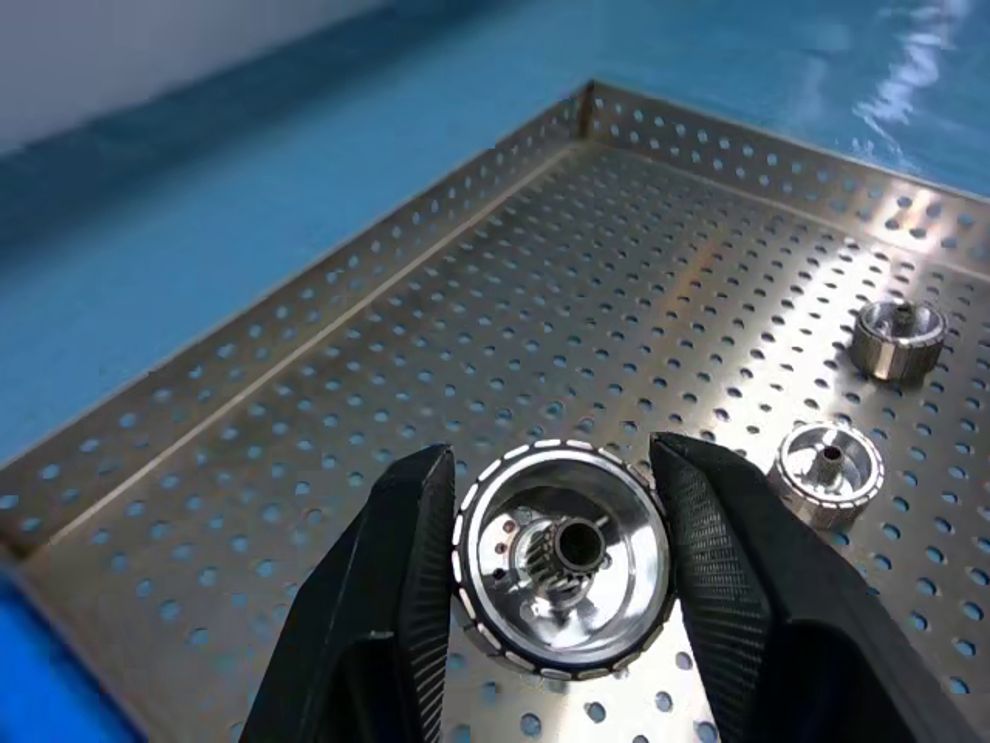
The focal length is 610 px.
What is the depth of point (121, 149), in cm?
42.1
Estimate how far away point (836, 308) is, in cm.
31.5
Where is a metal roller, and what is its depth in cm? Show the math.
Pixel: (899, 336)
Edge pixels: (888, 379), (907, 302)
Size in the image = √((907 − 888)² + (379 − 302)²) = 79 px
True size ≈ 3.7 cm
Depth = focal length × true size / size in the image = 610 × 3.7 / 79 = 28.6 cm
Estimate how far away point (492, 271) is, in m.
0.323
